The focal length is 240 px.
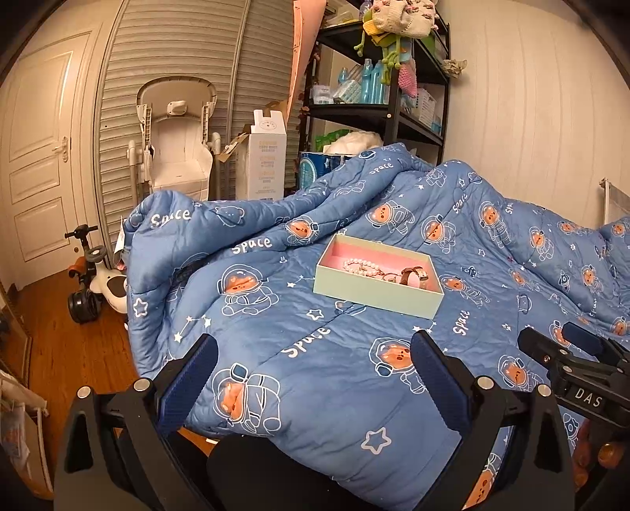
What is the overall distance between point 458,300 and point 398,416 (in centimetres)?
28.3

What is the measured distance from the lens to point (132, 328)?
272 millimetres

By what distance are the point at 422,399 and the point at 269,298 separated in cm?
23.4

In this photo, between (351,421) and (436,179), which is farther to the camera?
(436,179)

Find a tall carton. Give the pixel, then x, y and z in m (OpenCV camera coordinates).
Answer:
[265, 157], at (-0.145, -0.318, 0.656)

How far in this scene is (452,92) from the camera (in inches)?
42.29

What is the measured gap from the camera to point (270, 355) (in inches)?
9.68

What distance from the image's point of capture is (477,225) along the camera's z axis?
0.543 metres

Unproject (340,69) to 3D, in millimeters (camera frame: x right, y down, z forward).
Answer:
(228, -1751, 1634)

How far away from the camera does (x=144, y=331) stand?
0.280 metres

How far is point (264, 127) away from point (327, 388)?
26.73 inches

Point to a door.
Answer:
[35,157]

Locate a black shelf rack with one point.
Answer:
(394, 110)

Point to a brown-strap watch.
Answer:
(413, 275)

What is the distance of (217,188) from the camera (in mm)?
1285

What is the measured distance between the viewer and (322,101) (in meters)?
0.927

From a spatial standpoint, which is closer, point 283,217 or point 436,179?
point 283,217

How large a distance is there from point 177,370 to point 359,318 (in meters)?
0.284

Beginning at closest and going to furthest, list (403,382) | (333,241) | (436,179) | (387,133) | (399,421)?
(399,421) → (403,382) → (333,241) → (436,179) → (387,133)

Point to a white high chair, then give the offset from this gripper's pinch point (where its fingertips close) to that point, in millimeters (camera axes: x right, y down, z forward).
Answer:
(176, 137), offset (-784, -762, 942)

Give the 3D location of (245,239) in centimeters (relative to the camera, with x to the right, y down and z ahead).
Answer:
(-12.9, -4.7, 44.0)

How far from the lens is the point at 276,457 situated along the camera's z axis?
19.0cm

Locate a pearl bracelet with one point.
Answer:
(358, 264)
